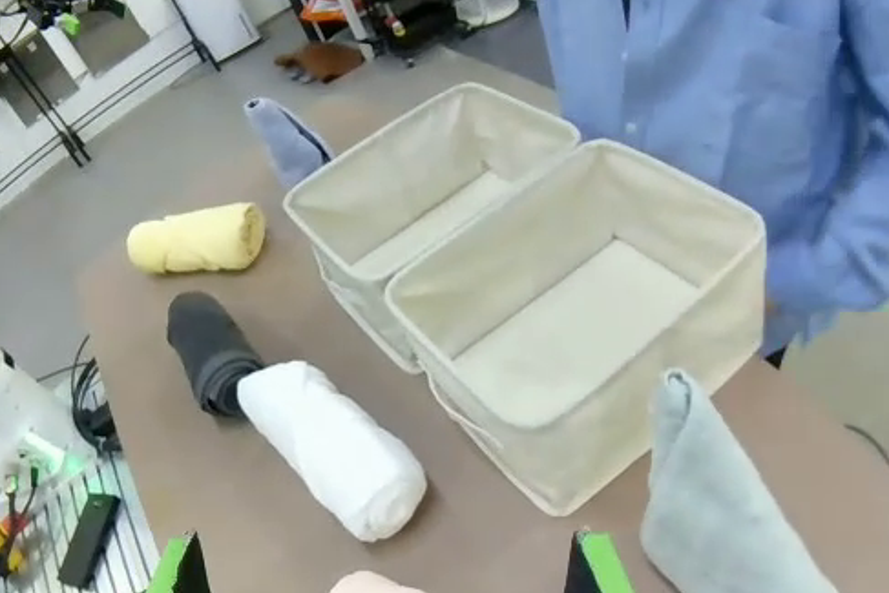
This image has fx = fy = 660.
<question>Does the yellow roll seen at (198, 238) have a width below 60 millimetres?
(a) Yes
(b) No</question>
<answer>b</answer>
<question>With respect to the camera, is the white roll seen at (331, 449) moved farther or closer when it's brought to the lavender-blue cone seen at (283, 139)?
(a) farther
(b) closer</question>
<answer>a</answer>
<question>which way does the white roll seen at (331, 449) need to move to get to the grey-green cone seen at (736, 520)? left or right?
(a) left
(b) right</question>
<answer>b</answer>
<question>What should the robot do to move the dark grey roll seen at (212, 349) to where the yellow roll seen at (198, 238) is? Give the distances along the camera's left/right, up/down and forward/back.
(a) right 69 millimetres, up 163 millimetres and forward 181 millimetres
(b) left 69 millimetres, up 163 millimetres and forward 181 millimetres
(c) left 69 millimetres, down 163 millimetres and forward 181 millimetres
(d) right 69 millimetres, down 163 millimetres and forward 181 millimetres</question>
<answer>b</answer>
